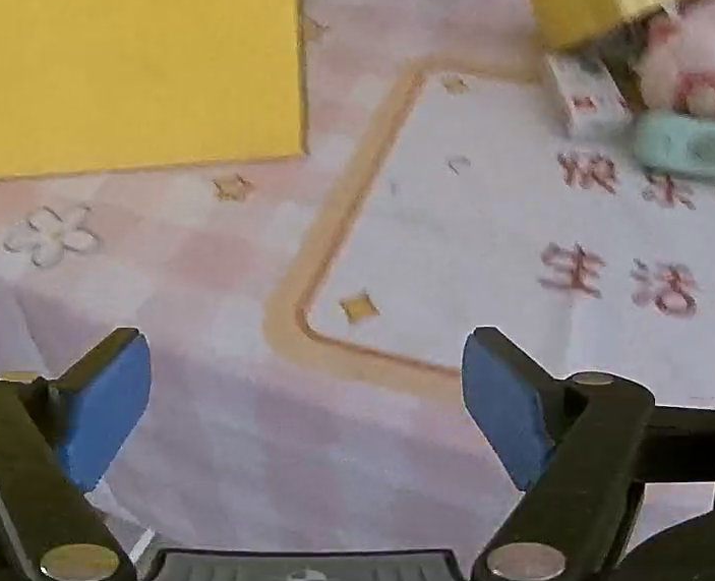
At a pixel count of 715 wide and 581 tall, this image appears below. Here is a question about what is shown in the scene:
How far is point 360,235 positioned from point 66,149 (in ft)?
0.432

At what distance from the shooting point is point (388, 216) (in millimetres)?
300

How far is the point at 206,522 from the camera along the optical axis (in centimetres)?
32.5

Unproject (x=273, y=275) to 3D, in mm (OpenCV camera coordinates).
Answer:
(-31, -5, 278)

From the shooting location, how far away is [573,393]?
0.097 m

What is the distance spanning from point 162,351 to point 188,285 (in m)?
0.029

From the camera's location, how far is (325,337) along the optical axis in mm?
258

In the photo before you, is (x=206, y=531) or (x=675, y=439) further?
(x=206, y=531)

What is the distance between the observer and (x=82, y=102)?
0.288 m

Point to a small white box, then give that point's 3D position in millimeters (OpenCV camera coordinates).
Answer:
(585, 97), at (107, -87, 335)

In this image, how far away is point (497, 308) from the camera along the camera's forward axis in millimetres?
267

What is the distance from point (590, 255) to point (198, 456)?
0.554 ft

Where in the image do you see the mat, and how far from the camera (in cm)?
(687,290), 27.2 cm

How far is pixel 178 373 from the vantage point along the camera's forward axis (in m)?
0.260

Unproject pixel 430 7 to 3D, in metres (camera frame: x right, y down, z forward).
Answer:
(0.045, -0.166, 0.428)

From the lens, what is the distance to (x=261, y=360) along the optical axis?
0.251m

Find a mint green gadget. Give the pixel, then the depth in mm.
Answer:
(707, 144), 304 mm

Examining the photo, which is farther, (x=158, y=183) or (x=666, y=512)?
(x=158, y=183)

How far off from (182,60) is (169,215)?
0.063 metres

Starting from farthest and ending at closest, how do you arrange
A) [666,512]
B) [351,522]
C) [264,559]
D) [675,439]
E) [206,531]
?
[206,531]
[351,522]
[666,512]
[675,439]
[264,559]
